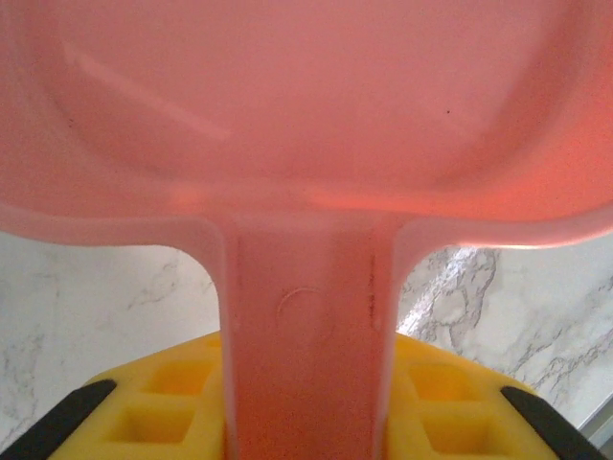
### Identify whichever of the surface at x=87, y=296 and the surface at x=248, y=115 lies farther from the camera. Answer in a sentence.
Of the surface at x=87, y=296 and the surface at x=248, y=115, the more distant from the viewpoint is the surface at x=87, y=296.

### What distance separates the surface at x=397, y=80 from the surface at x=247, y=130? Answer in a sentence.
distance from the surface at x=397, y=80 to the surface at x=247, y=130 is roughly 1.5 inches

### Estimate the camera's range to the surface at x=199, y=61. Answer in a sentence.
From the viewpoint of this photo, the surface at x=199, y=61 is 3.4 inches away.

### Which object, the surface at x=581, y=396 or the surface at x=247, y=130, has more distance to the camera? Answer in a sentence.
From the camera's viewpoint, the farther of the surface at x=581, y=396 and the surface at x=247, y=130 is the surface at x=581, y=396.

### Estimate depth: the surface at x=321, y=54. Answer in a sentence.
The surface at x=321, y=54 lies at roughly 3.4 inches from the camera.

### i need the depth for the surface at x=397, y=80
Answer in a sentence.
The z-distance from the camera to the surface at x=397, y=80 is 3.5 inches.

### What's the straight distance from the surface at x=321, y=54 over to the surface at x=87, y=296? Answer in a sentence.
The distance separating the surface at x=321, y=54 and the surface at x=87, y=296 is roughly 6.9 inches.

